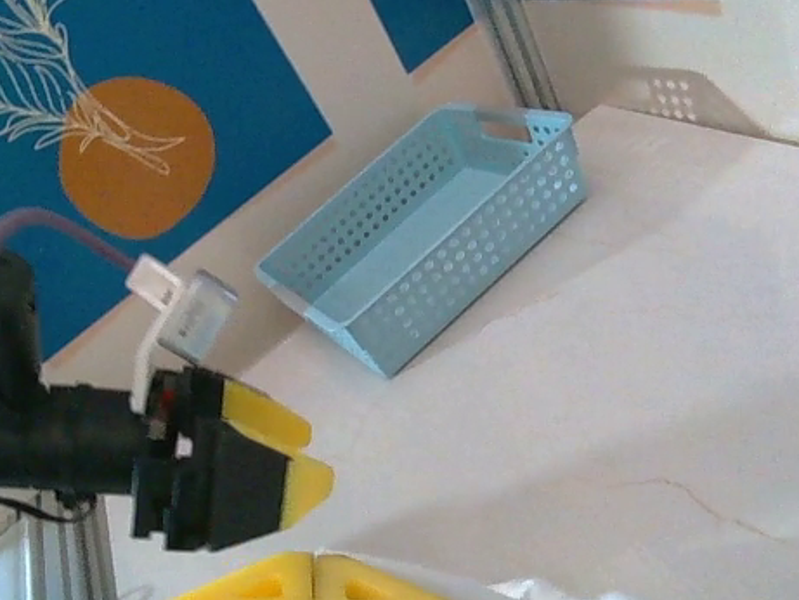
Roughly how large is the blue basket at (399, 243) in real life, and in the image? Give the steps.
True size ~ 29.7 cm
Edges: (317, 327), (555, 112)
Apparent size = sqrt((555 - 317)**2 + (327 - 112)**2) = 321 px
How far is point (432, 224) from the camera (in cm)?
75.5
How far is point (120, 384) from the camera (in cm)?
78.6
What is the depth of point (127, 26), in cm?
63.9
